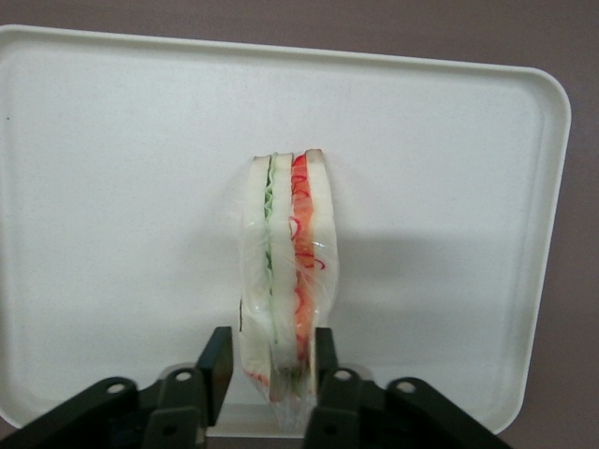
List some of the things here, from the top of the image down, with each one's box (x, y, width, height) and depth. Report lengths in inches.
1. white plastic tray: [0, 26, 570, 405], 9.3 in
2. wrapped sandwich: [240, 150, 99, 279], 6.9 in

